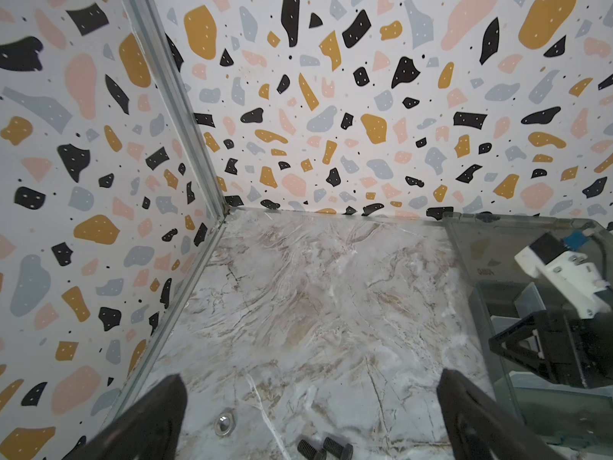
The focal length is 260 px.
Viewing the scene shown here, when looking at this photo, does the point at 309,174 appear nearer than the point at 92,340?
No

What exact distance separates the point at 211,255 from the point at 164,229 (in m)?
0.099

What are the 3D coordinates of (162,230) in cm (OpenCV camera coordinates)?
(-27.6, 0.2, 50.4)

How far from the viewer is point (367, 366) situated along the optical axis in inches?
14.63

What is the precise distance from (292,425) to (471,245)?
44.4cm

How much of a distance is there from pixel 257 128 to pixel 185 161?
16.7cm

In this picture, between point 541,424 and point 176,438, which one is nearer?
point 176,438

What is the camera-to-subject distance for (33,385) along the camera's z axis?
0.312 metres

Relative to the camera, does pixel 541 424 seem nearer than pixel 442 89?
Yes

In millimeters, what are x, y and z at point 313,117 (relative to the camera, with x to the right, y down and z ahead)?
(13, -194, 490)

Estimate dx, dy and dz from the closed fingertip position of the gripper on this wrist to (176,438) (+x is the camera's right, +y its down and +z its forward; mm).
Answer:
(-46, 11, -6)

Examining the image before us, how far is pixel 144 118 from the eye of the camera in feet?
1.477

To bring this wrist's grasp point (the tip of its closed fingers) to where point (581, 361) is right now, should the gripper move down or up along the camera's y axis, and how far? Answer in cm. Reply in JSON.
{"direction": "down", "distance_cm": 5.8}

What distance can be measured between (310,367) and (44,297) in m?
0.352

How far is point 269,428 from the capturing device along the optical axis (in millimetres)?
330

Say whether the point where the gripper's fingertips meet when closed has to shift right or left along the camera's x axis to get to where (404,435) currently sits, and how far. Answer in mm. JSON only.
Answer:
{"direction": "right", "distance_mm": 123}

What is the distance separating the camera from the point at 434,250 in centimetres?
50.7

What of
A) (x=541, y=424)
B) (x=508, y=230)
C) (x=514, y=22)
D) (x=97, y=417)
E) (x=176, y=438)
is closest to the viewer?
(x=176, y=438)

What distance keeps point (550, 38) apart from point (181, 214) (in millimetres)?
672

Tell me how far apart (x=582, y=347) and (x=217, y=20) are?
59.4cm

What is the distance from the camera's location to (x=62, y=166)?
338mm

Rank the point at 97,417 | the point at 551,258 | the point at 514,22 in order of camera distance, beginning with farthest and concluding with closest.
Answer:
the point at 97,417 > the point at 514,22 > the point at 551,258

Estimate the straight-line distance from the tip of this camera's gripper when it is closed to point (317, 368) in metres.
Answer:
0.316

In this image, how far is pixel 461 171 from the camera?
1.667 feet

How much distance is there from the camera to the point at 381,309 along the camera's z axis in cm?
43.1

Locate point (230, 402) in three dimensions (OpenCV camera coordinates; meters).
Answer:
(-0.106, 0.226, 0.356)

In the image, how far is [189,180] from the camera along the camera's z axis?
1.867ft
